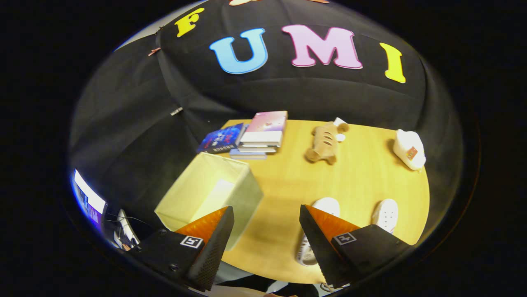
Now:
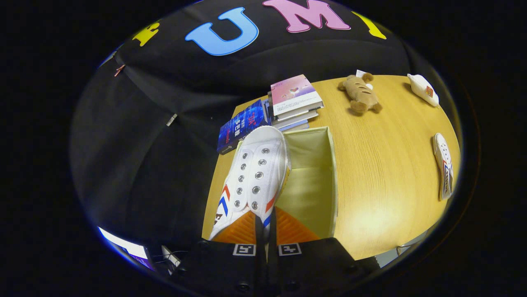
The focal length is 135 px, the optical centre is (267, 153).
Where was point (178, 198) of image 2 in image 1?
[154, 176]
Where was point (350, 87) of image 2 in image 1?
[318, 134]
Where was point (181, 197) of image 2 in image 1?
[157, 176]
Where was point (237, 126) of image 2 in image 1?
[217, 138]
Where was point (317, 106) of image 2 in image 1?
[274, 144]
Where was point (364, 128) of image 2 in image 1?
[308, 175]
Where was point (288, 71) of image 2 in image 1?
[281, 103]
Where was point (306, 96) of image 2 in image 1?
[269, 133]
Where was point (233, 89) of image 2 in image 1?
[232, 105]
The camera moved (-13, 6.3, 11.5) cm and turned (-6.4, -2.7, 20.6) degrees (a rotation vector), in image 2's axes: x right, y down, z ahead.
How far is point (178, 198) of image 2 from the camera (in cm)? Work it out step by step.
Same point in image 1: (154, 176)
Lens distortion: too large to triangulate
Depth by eye ≈ 70.6 cm
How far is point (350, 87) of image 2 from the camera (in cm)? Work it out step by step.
Same point in image 1: (318, 134)
Lens distortion: too large to triangulate
Depth by eye ≈ 36.7 cm
